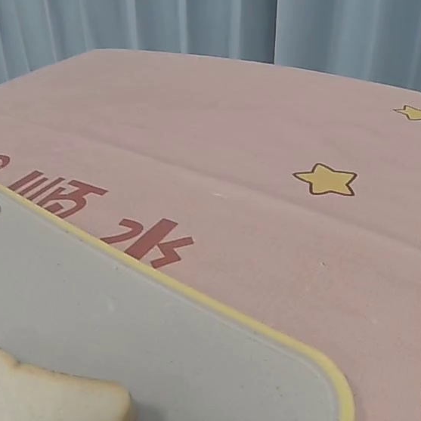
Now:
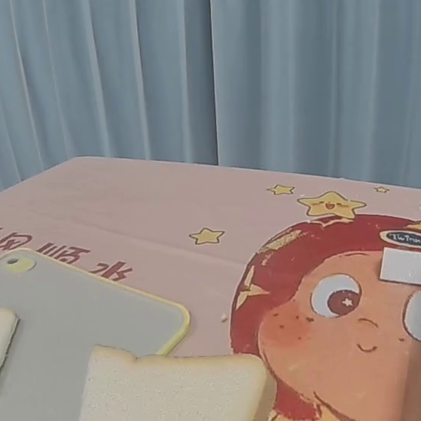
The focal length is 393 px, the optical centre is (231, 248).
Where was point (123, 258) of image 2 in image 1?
[172, 212]
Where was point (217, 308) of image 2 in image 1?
[402, 362]
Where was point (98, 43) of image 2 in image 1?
out of view
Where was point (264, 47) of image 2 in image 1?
out of view
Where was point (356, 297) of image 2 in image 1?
out of view
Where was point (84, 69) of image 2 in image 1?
out of view
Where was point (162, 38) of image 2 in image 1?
out of view
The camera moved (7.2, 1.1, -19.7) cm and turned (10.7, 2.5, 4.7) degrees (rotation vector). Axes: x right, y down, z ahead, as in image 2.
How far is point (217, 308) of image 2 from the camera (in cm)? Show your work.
In image 1: (402, 362)
Lens distortion: too large to triangulate
Estimated depth ≈ 32.0 cm
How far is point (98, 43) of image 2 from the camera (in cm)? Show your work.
In image 1: out of view, so can't triangulate
Estimated depth ≈ 119.9 cm
